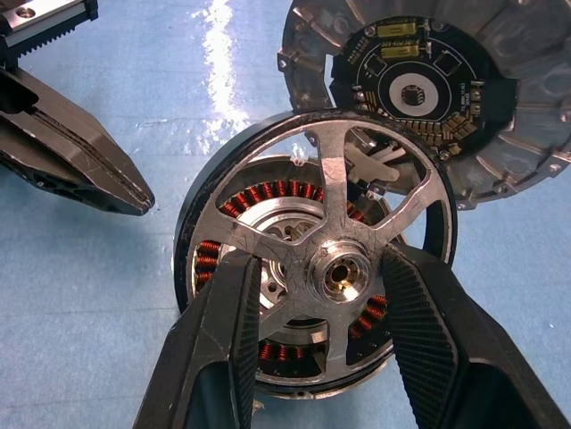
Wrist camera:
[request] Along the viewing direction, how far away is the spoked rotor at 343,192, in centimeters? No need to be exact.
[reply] 9 cm
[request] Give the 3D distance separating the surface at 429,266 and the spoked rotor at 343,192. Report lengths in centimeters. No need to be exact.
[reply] 3 cm
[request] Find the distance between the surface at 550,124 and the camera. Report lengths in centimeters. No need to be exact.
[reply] 9 cm
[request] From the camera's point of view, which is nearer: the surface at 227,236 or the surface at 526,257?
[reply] The surface at 227,236
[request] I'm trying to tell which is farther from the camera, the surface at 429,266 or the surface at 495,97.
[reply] The surface at 495,97
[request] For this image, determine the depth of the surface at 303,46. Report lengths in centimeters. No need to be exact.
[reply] 12 cm
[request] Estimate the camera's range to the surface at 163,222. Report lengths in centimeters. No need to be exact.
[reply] 17 cm
